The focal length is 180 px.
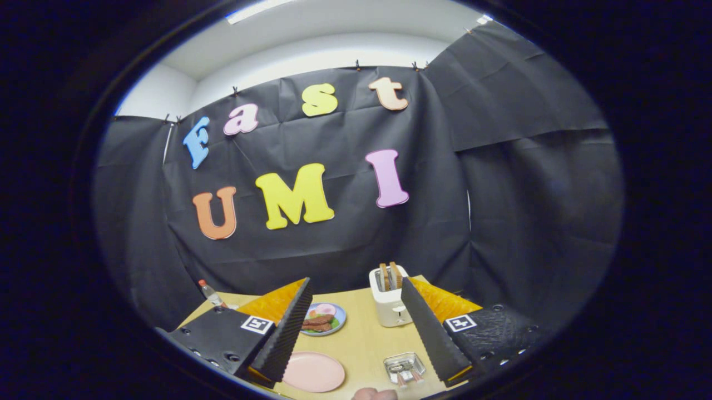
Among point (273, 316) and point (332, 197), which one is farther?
point (332, 197)

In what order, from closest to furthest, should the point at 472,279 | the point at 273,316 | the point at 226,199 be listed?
the point at 273,316 → the point at 226,199 → the point at 472,279

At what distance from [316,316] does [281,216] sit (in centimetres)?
54.0

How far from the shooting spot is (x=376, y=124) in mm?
882

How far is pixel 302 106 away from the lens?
0.855m

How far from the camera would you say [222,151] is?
2.456 feet

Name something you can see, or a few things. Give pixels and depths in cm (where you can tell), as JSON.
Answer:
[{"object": "pink plate", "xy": [312, 371]}, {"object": "toaster", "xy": [389, 302], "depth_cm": 40.3}, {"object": "bottle", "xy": [209, 293]}, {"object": "table", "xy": [361, 339]}, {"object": "small wire holder", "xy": [404, 367]}]

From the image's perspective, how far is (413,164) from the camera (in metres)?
0.866

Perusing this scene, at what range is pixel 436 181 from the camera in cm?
85.5

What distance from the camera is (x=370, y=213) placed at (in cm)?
83.2

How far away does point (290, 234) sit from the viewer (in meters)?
0.797

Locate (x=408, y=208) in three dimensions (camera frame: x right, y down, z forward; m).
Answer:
(0.231, 0.025, 0.866)

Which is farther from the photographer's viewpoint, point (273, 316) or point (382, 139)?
point (382, 139)

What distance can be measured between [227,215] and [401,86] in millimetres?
1337

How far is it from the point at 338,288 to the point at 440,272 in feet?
1.857

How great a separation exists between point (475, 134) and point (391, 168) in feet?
1.576

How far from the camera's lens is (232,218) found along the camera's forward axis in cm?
74.7

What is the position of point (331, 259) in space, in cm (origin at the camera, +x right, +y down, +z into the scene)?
(-14.1, 30.4, 80.2)
